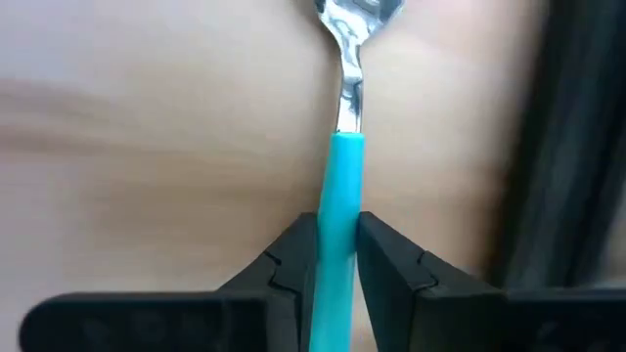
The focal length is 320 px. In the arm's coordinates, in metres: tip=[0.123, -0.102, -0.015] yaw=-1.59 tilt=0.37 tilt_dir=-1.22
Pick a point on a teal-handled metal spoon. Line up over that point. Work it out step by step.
Teal-handled metal spoon: at (337, 197)
Where the gripper would land: (341, 230)
Error right in the image ~ -0.004 m
Error up in the image ~ 0.014 m
Image right, in the arm's axes = (cos(yaw), sin(yaw)) = (cos(-1.59), sin(-1.59)) = (-0.019, -1.000)
Image up, in the arm's axes = (-sin(yaw), cos(yaw)) = (1.000, -0.019)
Move = error right * image right + error up * image up = -0.004 * (-0.019, -1.000) + 0.014 * (1.000, -0.019) = (0.014, 0.004) m
New position = tip + move = (0.123, -0.102) + (0.014, 0.004) = (0.137, -0.098) m
Length of the move = sqrt(0.014**2 + 0.004**2) = 0.015 m
Lined up before the move (within 0.02 m)? 0.015 < 0.02, so yes
